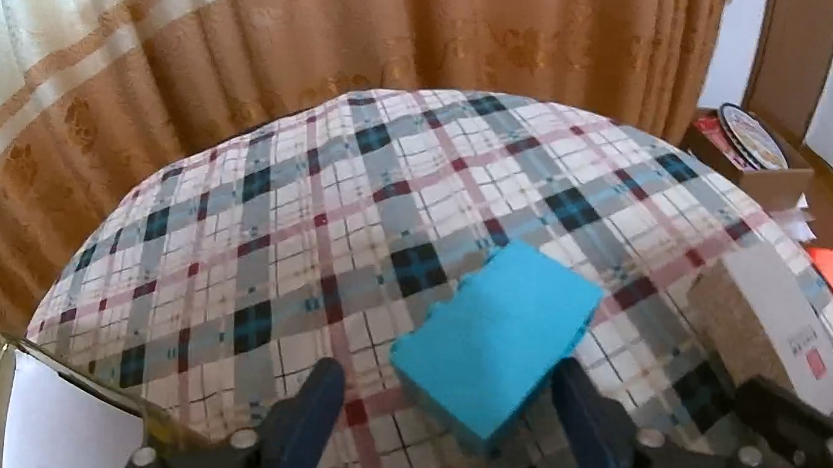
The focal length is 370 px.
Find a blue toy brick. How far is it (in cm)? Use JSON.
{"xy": [498, 343], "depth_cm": 10.6}
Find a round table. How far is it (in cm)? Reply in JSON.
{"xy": [312, 243], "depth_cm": 17.8}
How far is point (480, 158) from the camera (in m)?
0.20
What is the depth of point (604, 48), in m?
0.52
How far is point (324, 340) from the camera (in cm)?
14.5
